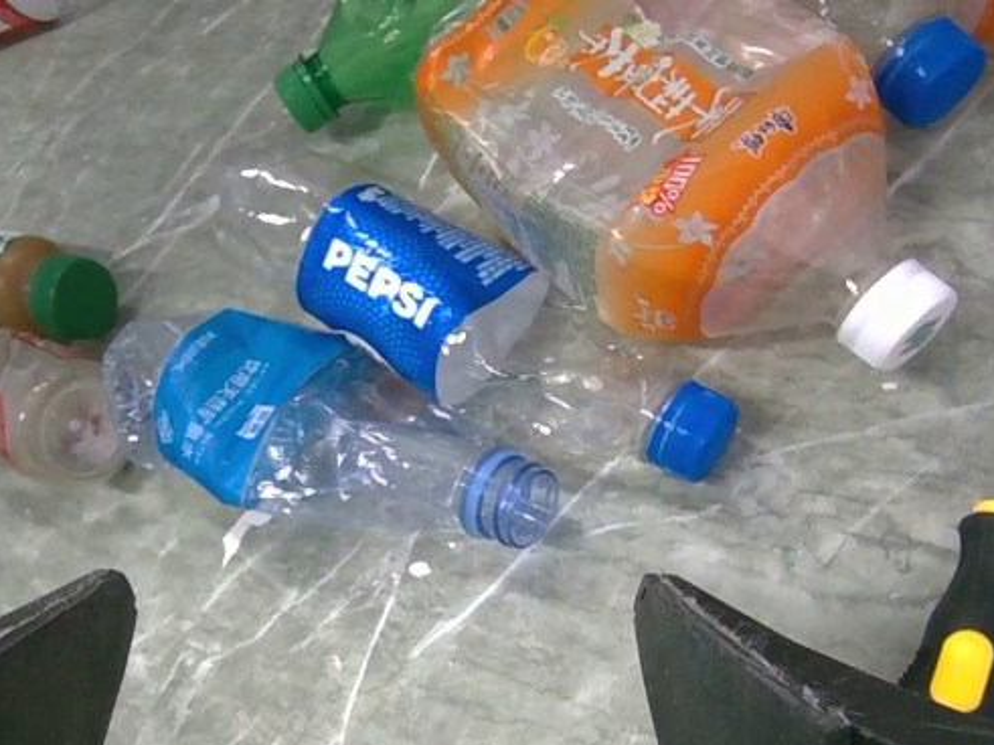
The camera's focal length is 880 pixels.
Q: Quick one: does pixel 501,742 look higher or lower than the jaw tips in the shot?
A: Lower
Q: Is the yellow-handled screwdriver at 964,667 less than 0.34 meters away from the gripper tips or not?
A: Yes
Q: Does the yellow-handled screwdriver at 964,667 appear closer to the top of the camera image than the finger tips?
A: No
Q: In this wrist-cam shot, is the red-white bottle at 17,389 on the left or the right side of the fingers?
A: Left
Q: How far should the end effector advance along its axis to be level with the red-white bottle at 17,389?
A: Around 184 millimeters
